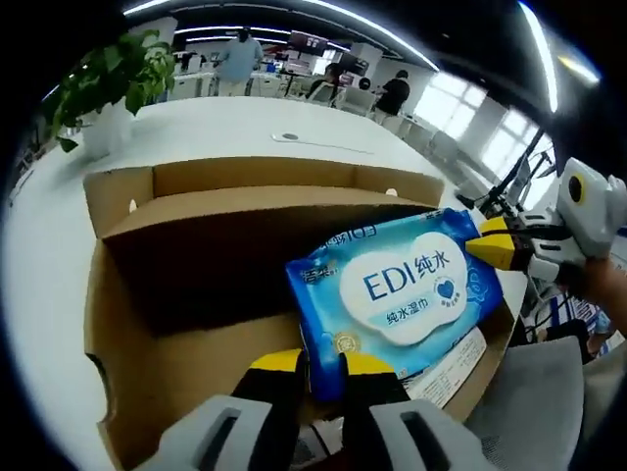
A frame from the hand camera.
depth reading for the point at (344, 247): 142 millimeters
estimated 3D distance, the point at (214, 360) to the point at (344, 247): 127 millimeters
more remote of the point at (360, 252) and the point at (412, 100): the point at (412, 100)
